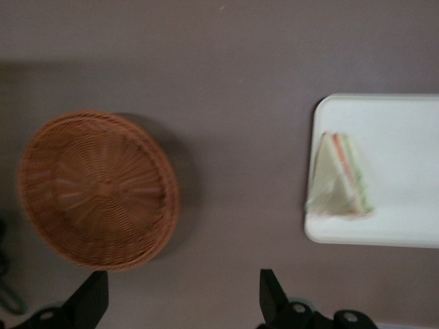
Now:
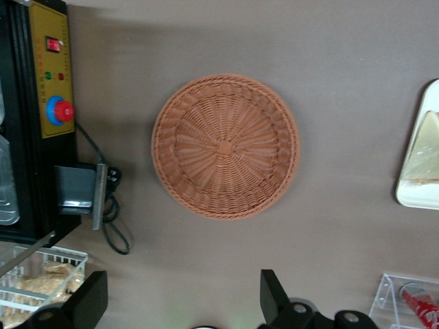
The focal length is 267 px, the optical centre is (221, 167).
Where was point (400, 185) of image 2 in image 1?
[307, 219]
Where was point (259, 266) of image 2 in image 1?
[170, 320]
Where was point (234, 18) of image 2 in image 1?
[97, 48]
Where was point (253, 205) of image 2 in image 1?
[141, 252]
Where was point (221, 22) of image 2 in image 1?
[83, 54]
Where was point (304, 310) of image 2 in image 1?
on the gripper
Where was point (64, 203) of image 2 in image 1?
out of view
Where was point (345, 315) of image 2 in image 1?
on the gripper
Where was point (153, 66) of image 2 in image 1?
[20, 106]
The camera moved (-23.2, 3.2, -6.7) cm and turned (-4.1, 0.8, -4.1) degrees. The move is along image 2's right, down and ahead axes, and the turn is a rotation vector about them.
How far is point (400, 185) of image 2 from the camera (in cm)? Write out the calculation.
Match in image 1: (307, 219)
Lens distortion: small
Without the rotation = (307, 219) rotated by (4.1, -0.8, 4.1) degrees = (299, 205)
Parallax in x = 299 - 400 = -101 px
Pixels from centre = 299 - 221 = 78 px
Depth = (focal length * move right - pixels from centre * move ahead) / parallax = (267 * (-23.2) - 78 * (-6.7)) / (-101) = (-6194.4 - (-522.6)) / (-101) = -5671.8 / (-101) = 56.2 cm
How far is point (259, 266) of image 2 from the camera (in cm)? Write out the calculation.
Match in image 1: (170, 320)
Lens distortion: small
Without the rotation = (170, 320) rotated by (4.1, -0.8, 4.1) degrees = (158, 292)
Parallax in x = 158 - 259 = -101 px
Pixels from centre = 158 - 221 = -63 px
Depth = (focal length * move right - pixels from centre * move ahead) / parallax = (267 * (-23.2) - (-63) * (-6.7)) / (-101) = (-6194.4 - 422.1) / (-101) = -6616.5 / (-101) = 65.5 cm
